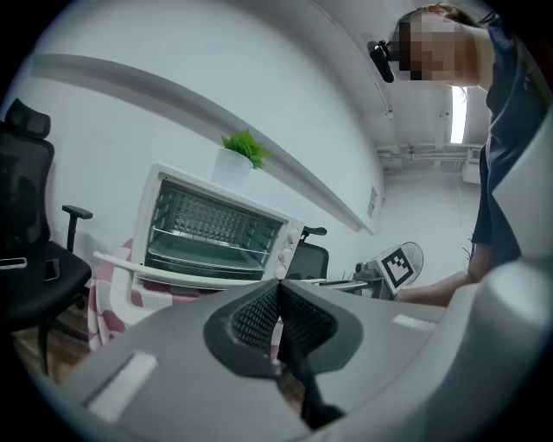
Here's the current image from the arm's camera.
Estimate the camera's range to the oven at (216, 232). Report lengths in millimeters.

Depth: 485mm.

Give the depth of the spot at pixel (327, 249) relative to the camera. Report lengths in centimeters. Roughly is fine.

The camera is 167cm from the spot at pixel (327, 249).

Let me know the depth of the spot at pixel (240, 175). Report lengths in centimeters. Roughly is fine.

33cm or so.

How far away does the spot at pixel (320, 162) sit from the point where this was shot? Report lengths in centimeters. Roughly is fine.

The camera is 113cm from the spot at pixel (320, 162).

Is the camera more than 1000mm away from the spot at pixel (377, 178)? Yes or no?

Yes

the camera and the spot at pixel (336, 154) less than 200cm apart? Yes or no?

Yes

